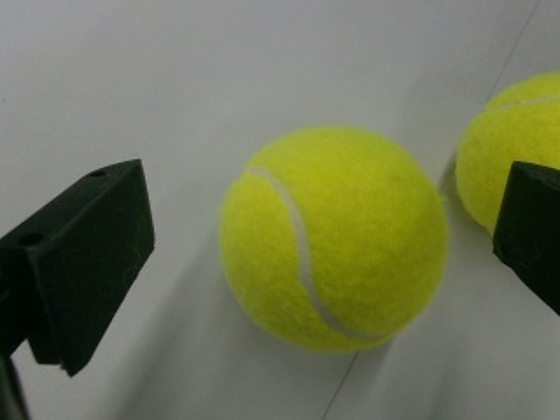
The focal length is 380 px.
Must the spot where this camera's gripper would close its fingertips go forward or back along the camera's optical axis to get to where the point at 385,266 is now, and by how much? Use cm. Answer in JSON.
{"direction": "back", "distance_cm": 2.2}

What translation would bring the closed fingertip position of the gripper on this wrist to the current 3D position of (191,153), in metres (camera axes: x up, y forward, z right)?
(0.018, 0.049, -0.046)

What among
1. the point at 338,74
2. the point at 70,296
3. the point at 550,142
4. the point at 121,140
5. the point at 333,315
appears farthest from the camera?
the point at 338,74

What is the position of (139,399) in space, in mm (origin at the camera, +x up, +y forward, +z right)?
(-62, 125, -46)

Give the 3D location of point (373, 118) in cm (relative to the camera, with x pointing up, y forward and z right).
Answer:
(4.2, 17.3, 4.3)

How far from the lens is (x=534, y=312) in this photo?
0.15m

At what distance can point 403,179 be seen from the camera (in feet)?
0.30

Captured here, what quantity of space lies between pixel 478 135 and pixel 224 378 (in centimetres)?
12.4

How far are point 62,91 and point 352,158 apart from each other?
0.425 ft

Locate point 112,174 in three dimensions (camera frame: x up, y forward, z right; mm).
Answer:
(8, 84, -36)

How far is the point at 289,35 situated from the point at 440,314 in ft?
0.47

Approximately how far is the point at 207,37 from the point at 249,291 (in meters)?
0.13

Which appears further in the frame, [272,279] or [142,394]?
[142,394]

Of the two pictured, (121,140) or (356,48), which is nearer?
(121,140)

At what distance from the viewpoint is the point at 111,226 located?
0.08 metres

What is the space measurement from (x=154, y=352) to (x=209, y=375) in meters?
0.02

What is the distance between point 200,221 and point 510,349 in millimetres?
132

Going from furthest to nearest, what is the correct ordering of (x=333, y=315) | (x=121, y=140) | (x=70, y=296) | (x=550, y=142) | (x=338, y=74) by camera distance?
(x=338, y=74) > (x=121, y=140) > (x=550, y=142) > (x=333, y=315) > (x=70, y=296)

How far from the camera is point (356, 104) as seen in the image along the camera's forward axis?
0.17m

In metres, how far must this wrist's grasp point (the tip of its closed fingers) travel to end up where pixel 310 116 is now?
0.07

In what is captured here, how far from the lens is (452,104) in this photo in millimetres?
182

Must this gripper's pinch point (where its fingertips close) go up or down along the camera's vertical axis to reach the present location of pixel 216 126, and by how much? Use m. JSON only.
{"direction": "up", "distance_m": 0.030}

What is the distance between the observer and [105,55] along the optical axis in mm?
166

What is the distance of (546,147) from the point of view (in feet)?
0.36

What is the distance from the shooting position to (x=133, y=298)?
13.5 cm

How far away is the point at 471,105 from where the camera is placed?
18.3cm
